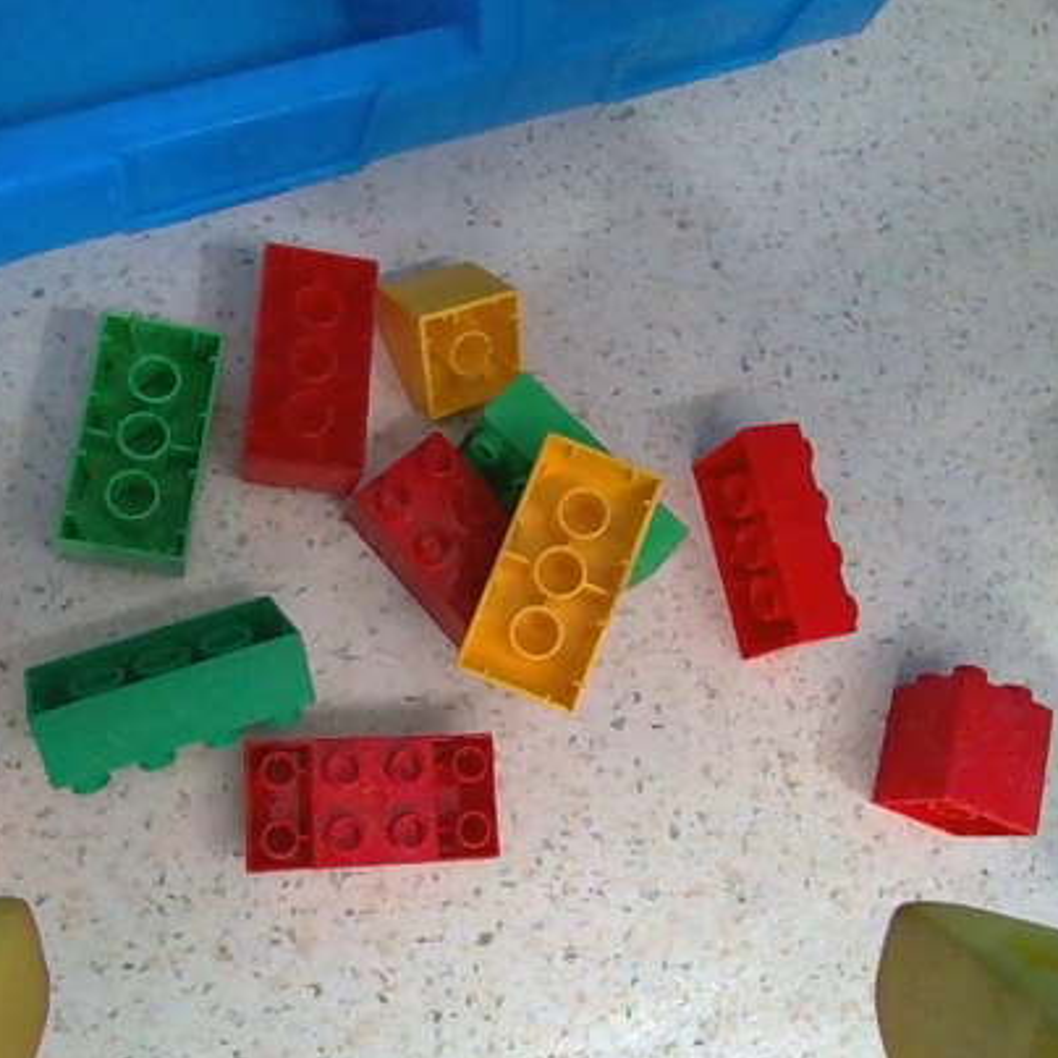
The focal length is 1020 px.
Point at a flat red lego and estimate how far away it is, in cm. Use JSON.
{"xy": [370, 800], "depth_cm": 25.3}
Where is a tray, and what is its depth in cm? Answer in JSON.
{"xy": [210, 168], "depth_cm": 26.0}
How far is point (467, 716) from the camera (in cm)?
28.4
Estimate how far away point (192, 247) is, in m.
0.298
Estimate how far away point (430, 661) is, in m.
0.285
